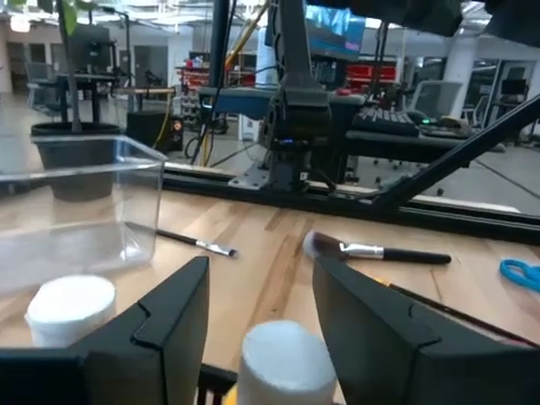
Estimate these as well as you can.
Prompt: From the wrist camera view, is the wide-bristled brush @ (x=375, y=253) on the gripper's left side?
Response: No

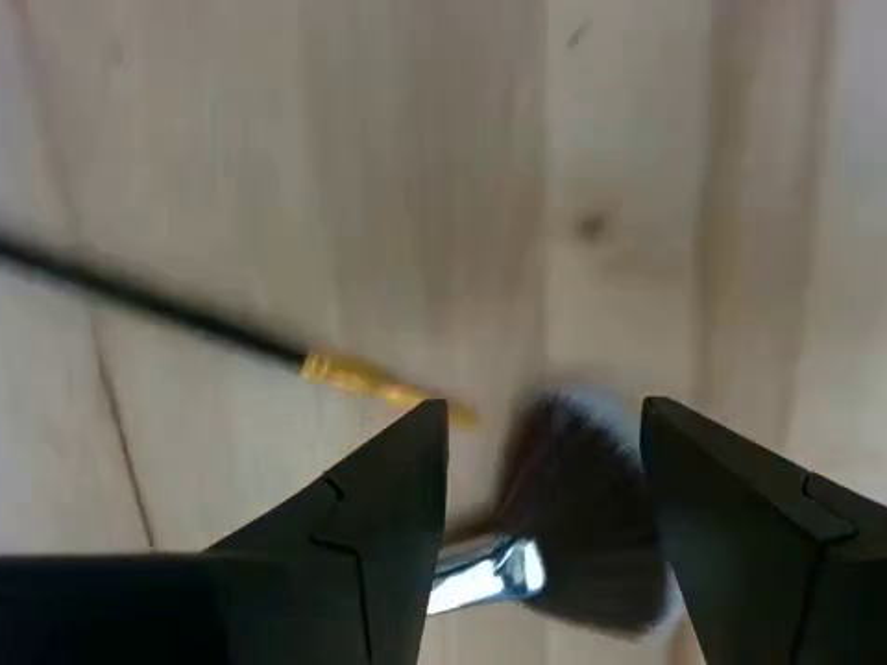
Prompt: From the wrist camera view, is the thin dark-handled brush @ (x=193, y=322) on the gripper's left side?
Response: Yes

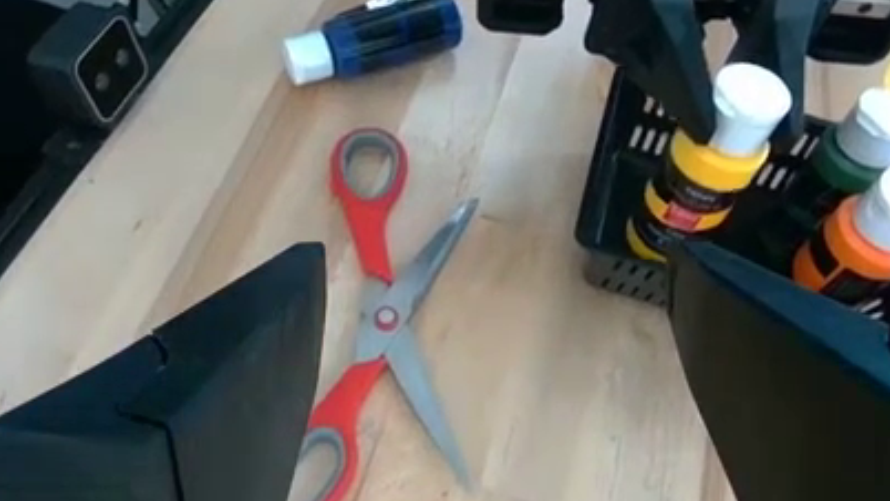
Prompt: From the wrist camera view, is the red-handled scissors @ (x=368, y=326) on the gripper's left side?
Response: Yes

